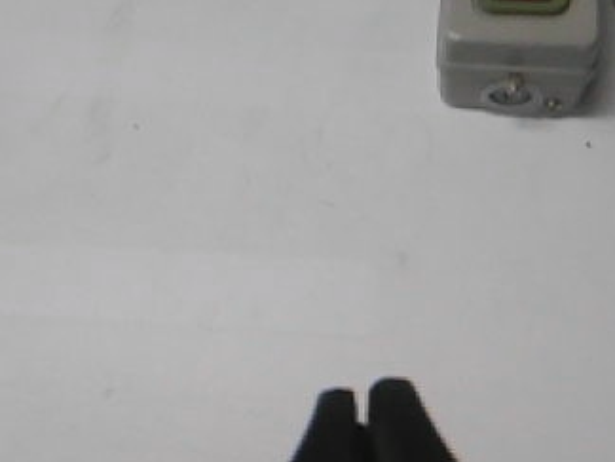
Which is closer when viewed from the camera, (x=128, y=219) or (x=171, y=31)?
(x=128, y=219)

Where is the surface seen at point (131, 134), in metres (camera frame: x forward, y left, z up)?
(0.384, 0.071, 0.040)

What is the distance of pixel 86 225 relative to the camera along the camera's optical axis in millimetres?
370

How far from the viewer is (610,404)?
32.3cm

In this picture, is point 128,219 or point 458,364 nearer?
point 458,364

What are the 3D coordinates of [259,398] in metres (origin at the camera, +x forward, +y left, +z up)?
(0.336, 0.017, -0.059)

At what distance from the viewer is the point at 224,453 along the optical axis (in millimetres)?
329

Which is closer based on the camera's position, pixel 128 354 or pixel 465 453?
pixel 465 453

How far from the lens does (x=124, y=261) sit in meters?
0.362

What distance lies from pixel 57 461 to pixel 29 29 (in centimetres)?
18.6

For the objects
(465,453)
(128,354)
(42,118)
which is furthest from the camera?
(42,118)

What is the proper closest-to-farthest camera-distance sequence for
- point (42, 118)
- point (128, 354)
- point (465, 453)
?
point (465, 453) → point (128, 354) → point (42, 118)

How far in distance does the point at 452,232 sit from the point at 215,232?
9.1cm

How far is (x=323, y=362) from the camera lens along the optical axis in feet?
1.112

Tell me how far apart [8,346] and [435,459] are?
287 millimetres

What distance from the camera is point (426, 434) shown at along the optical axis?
0.098 m

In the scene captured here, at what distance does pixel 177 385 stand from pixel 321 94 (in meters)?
0.130

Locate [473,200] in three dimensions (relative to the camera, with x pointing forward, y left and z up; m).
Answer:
(0.358, -0.064, 0.012)

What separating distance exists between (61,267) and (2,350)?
3.7 centimetres

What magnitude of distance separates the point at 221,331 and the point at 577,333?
0.130 m

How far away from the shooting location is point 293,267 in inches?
13.97

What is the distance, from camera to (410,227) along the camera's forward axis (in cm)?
35.6

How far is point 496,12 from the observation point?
13.05 inches
